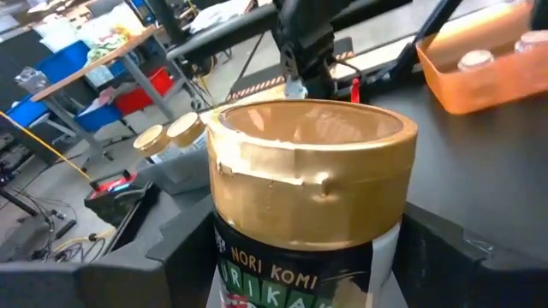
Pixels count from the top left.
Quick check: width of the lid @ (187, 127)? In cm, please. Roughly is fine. 6 centimetres
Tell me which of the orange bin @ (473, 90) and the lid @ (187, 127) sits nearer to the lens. the orange bin
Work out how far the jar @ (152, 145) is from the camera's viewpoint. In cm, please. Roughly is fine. 46 centimetres
